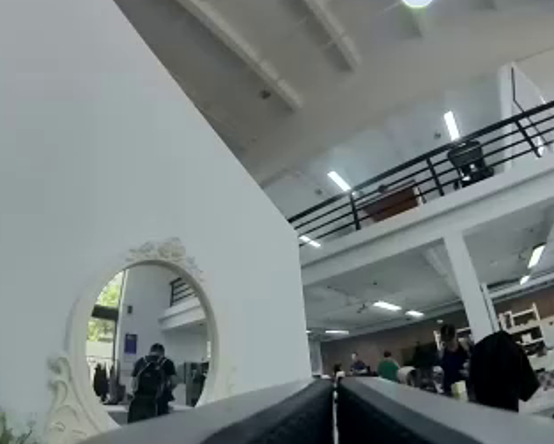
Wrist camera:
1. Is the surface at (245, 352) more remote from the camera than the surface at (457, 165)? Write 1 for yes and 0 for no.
0
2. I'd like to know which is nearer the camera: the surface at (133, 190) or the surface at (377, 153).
the surface at (133, 190)
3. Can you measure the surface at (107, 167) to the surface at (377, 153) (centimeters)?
approx. 532.9 cm
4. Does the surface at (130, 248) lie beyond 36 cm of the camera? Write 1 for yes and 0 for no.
1
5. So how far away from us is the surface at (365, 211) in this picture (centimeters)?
approx. 402.6 cm
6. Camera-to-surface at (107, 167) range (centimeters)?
approx. 93.4 cm
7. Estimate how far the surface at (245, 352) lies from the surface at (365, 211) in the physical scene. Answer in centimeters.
approx. 341.1 cm
